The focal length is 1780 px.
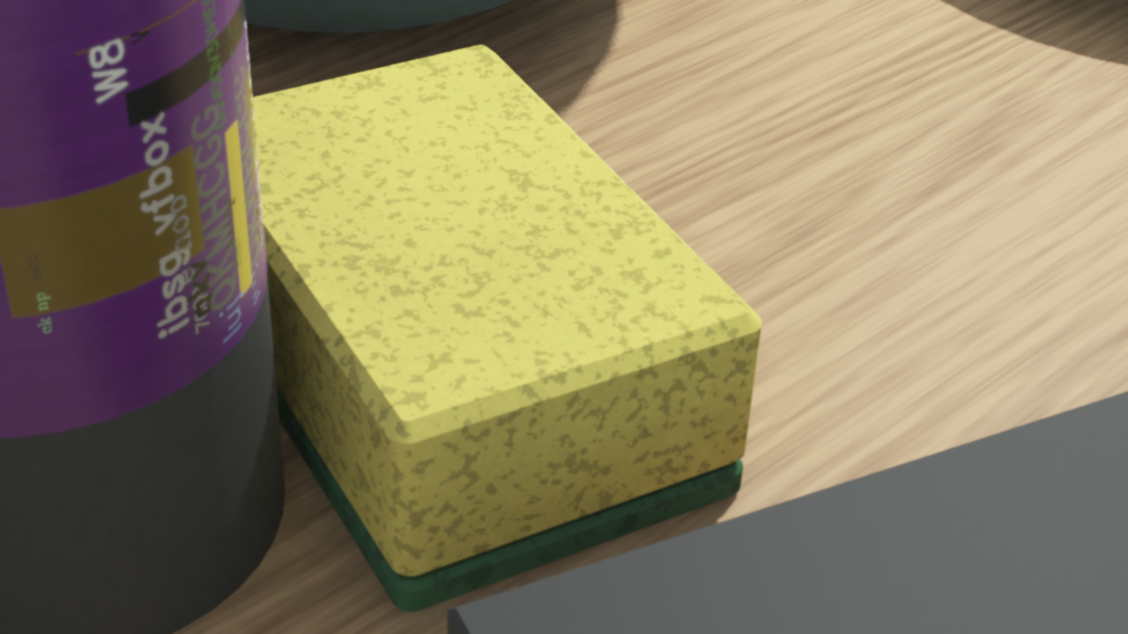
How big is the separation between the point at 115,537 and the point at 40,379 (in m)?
0.028

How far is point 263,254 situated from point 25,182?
0.047 meters

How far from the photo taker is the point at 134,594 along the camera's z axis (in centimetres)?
23.1

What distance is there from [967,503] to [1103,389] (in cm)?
7.0

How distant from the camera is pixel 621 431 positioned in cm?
24.2

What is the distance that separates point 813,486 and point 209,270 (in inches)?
3.97

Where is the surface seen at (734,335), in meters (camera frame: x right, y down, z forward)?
(0.023, 0.002, 0.242)

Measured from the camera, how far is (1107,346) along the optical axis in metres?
0.295

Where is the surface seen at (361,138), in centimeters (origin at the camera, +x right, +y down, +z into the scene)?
(-3.1, -2.8, 27.6)

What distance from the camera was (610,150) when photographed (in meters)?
0.338

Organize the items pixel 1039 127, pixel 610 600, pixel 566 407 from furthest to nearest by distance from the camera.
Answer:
pixel 1039 127 → pixel 566 407 → pixel 610 600

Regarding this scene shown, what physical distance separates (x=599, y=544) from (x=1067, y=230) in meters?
0.120

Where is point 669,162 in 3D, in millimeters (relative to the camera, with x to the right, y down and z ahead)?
(20, -29, 336)

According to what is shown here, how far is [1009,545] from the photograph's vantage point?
22.2cm

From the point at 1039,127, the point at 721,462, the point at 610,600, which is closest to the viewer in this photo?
the point at 610,600

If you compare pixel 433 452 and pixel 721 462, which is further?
pixel 721 462

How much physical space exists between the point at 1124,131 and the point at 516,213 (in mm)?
149

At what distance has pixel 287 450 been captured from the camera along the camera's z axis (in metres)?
0.268

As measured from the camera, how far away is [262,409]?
23.8 cm

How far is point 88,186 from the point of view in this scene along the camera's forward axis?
0.193 m

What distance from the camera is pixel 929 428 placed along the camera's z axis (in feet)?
0.910

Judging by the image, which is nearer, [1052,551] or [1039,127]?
[1052,551]

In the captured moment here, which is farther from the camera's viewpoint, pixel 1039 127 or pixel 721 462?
pixel 1039 127
